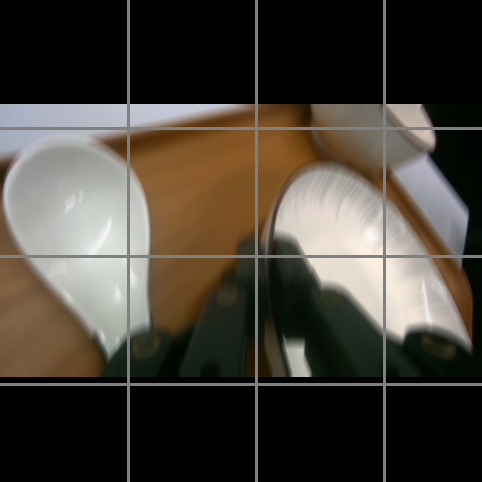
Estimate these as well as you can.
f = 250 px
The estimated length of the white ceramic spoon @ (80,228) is 68 mm.
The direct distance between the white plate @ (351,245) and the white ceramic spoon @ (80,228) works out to 173 mm.
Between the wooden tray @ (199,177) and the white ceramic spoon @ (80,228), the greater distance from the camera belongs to the wooden tray.
